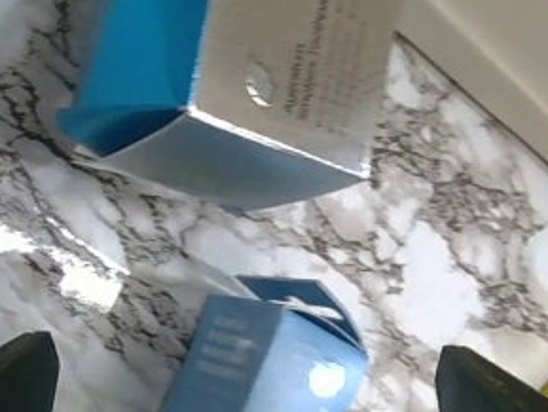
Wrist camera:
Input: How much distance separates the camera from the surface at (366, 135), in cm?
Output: 15.2 cm
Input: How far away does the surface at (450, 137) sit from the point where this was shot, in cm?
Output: 29.1 cm
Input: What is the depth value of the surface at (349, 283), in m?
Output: 0.257 m
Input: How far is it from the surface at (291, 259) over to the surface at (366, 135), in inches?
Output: 3.6 in
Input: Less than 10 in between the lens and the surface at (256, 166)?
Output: yes
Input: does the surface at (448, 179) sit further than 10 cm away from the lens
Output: yes
